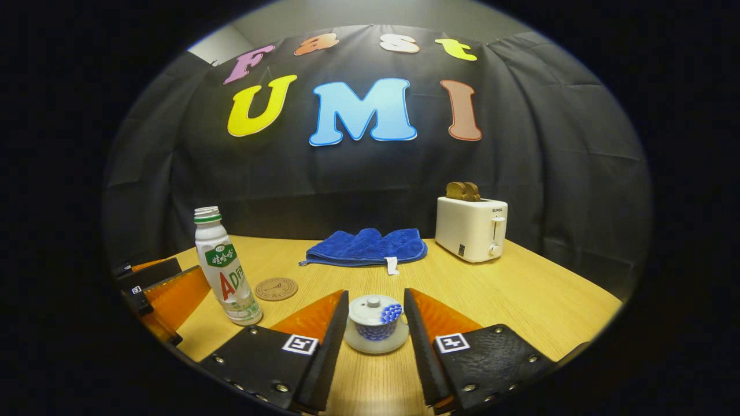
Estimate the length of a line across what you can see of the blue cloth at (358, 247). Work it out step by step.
Real span ≈ 31.3 cm
Opposite edges: (308, 251), (424, 242)
Apparent span = sqrt((424 - 308)^2 + (251 - 242)^2) = 116 px
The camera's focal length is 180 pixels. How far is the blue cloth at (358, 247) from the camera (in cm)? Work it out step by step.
Distance = focal length * real span / apparent span = 180 * 31.3 / 116 = 48.6 cm
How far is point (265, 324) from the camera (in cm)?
18.8
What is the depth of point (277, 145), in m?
0.582
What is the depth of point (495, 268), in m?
0.337
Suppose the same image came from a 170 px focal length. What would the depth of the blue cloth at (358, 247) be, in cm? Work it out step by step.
Distance = focal length * real span / apparent span = 170 * 31.3 / 116 = 45.9 cm
